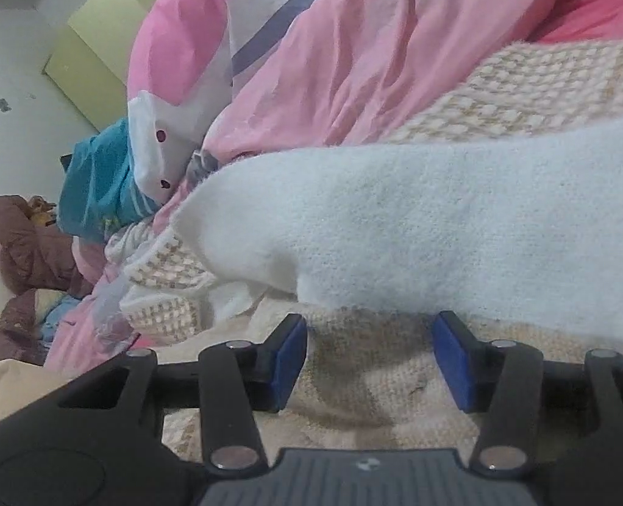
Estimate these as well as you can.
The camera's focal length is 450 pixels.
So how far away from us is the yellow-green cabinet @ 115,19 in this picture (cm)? 201 cm
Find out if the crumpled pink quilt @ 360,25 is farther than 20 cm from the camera Yes
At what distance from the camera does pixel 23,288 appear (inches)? 49 in
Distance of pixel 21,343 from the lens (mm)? 1079 mm
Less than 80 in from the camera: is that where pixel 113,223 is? Yes
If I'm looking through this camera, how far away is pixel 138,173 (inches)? 32 in
